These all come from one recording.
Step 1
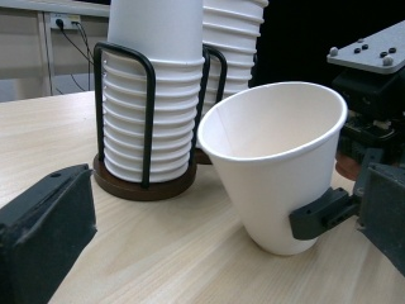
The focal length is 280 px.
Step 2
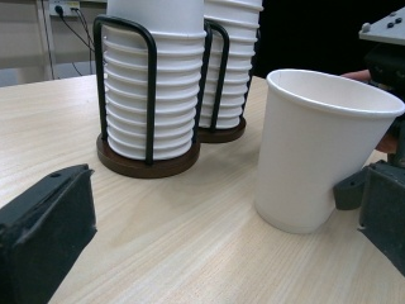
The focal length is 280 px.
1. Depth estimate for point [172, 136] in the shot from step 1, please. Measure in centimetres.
About 23.8cm
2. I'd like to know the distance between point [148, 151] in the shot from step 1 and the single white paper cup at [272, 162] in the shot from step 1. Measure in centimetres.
About 11.7cm
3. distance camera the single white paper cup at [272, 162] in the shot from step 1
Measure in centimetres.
About 15.0cm
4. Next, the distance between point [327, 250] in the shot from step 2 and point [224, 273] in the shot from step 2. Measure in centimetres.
About 8.5cm
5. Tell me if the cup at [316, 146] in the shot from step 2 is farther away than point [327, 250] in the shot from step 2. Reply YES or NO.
NO
